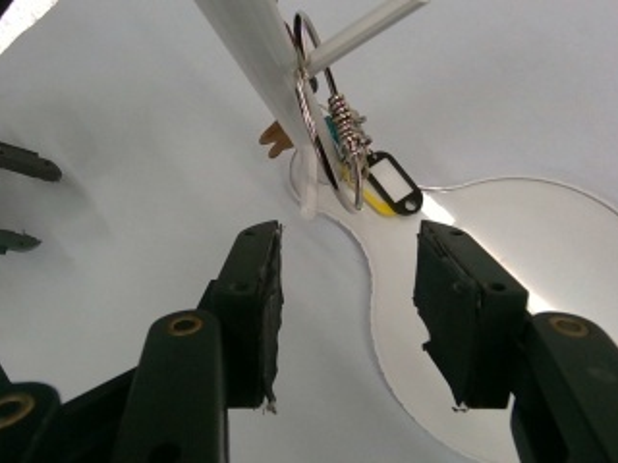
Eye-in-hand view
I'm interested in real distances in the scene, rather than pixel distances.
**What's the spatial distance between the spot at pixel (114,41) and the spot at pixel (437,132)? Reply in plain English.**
Straight-line distance, the spot at pixel (114,41) to the spot at pixel (437,132): 26.9 centimetres.

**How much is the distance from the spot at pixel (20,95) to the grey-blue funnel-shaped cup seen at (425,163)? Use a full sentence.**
I can't tell, because I don't see any grey-blue funnel-shaped cup.

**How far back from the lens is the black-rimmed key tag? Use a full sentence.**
The range from the camera to the black-rimmed key tag is 26.9 centimetres.

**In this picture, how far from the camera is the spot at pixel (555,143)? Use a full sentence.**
Measured from the camera, the spot at pixel (555,143) is 26.1 centimetres away.

